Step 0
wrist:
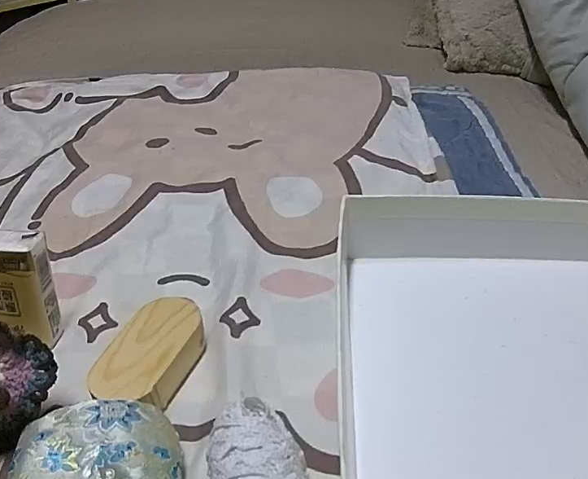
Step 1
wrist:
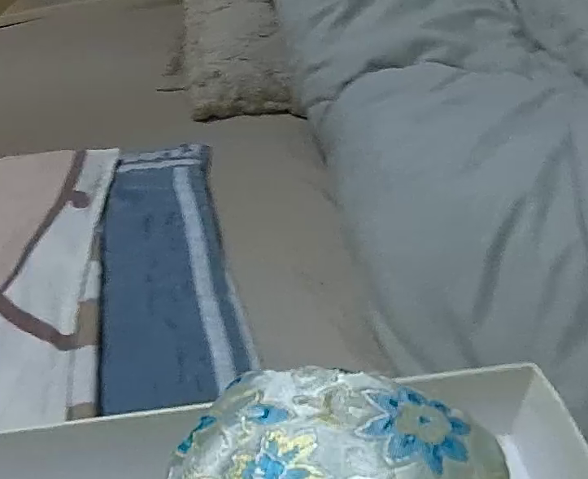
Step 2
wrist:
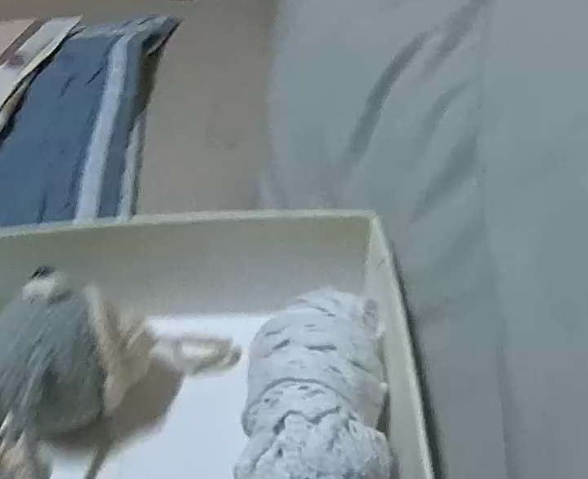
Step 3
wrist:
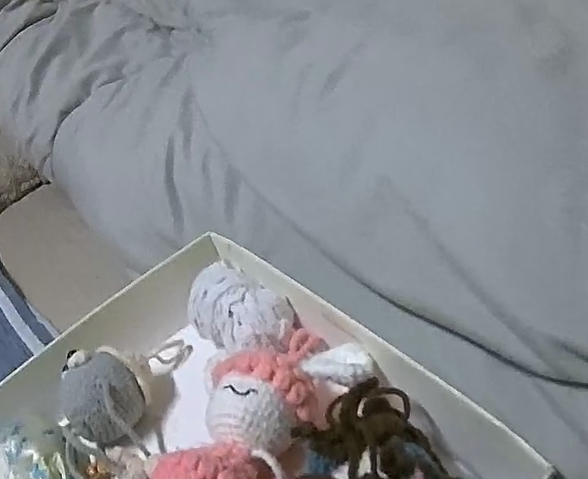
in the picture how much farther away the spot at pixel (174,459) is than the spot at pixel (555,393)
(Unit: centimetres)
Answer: 4.3 centimeters
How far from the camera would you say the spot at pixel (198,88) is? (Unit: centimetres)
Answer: 45.7 centimeters
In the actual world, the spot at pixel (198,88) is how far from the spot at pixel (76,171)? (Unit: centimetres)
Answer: 17.3 centimeters
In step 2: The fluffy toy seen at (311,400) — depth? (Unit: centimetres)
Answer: 14.9 centimeters
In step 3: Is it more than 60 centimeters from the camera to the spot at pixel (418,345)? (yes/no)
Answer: No
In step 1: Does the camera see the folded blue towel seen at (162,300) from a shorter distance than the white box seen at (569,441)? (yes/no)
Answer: No
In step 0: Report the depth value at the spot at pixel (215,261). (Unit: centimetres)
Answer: 43.7 centimeters
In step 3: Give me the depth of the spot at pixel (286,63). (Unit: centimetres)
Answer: 38.5 centimeters
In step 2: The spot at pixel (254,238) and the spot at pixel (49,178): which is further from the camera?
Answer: The spot at pixel (49,178)
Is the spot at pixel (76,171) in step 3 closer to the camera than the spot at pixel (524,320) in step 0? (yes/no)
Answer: No
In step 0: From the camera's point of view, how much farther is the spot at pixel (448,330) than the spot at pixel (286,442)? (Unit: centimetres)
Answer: 9.7 centimeters
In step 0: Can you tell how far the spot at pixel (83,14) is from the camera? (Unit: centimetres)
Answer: 104.6 centimeters
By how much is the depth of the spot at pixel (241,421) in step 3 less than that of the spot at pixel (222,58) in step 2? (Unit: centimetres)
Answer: 22.4 centimeters
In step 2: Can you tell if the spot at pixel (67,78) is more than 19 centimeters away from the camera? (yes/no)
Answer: Yes
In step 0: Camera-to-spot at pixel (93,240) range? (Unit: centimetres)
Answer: 46.4 centimeters
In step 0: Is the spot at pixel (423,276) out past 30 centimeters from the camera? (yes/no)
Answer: Yes
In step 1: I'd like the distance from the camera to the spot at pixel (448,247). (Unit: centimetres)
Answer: 34.1 centimeters
